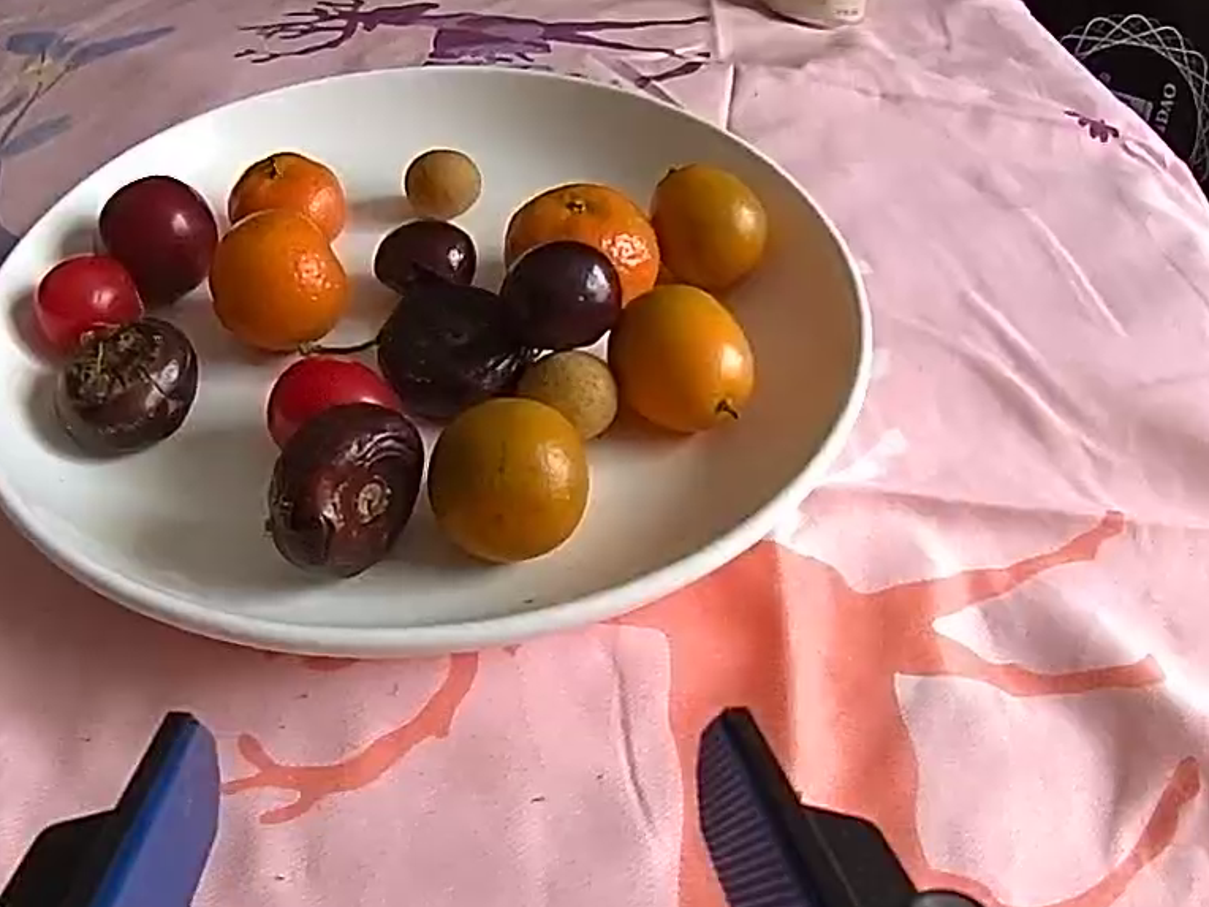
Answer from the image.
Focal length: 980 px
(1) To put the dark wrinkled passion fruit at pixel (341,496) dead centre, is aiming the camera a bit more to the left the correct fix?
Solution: yes
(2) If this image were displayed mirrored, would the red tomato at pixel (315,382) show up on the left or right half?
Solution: right
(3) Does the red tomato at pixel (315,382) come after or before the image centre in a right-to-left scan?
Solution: after
